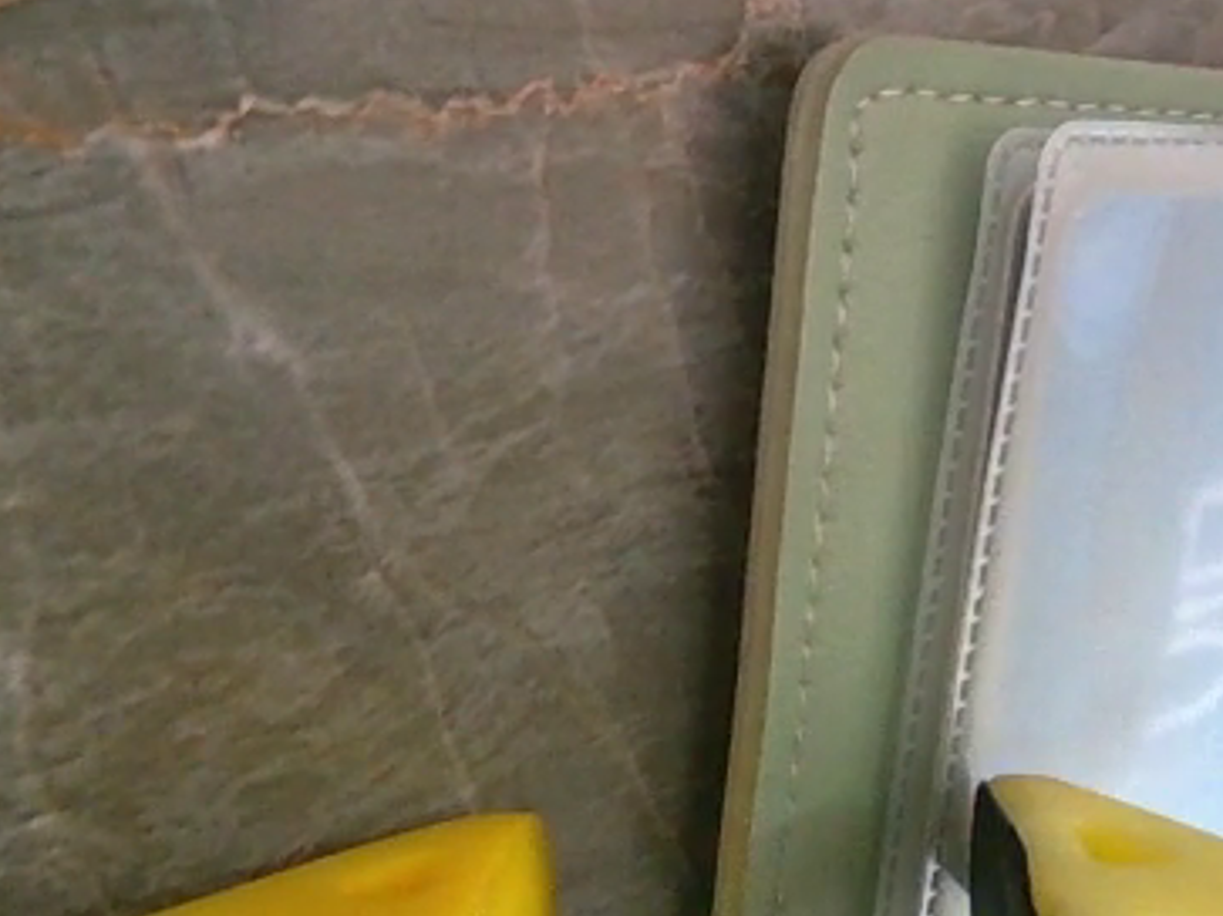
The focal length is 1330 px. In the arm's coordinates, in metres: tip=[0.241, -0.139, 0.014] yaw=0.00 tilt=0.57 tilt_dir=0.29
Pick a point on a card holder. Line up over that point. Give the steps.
Card holder: at (823, 564)
Going straight down, the gripper lands at: (772, 850)
Gap right in the image ≈ 0.003 m
Gap up in the image ≈ 0.022 m
Image right, in the arm's axes = (cos(yaw), sin(yaw)) = (cos(0.00), sin(0.00)) = (1.000, 0.000)
Image up, in the arm's axes = (-sin(yaw), cos(yaw)) = (0.000, 1.000)
Move = gap right × image right + gap up × image up = 0.003 × (1.000, 0.000) + 0.022 × (0.000, 1.000) = (0.003, 0.022) m
New position = tip + move = (0.241, -0.139) + (0.003, 0.022) = (0.244, -0.117) m
Distance to move = √(0.003² + 0.022²) = 0.022 m
Already lined up (within 0.02 m)? 0.022 ≥ 0.02, so no
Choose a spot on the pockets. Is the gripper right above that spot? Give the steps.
Pockets: at (1211, 463)
Going straight down, the gripper lands at: (772, 850)
Gap right in the image ≈ 0.035 m
Gap up in the image ≈ 0.023 m
Image right, in the arm's axes = (cos(yaw), sin(yaw)) = (cos(0.00), sin(0.00)) = (1.000, 0.000)
Image up, in the arm's axes = (-sin(yaw), cos(yaw)) = (0.000, 1.000)
Move = gap right × image right + gap up × image up = 0.035 × (1.000, 0.000) + 0.023 × (0.000, 1.000) = (0.035, 0.023) m
New position = tip + move = (0.241, -0.139) + (0.035, 0.023) = (0.276, -0.116) m
Distance to move = √(0.035² + 0.023²) = 0.042 m
Lined up (within 0.02 m)? 0.042 ≥ 0.02, so no
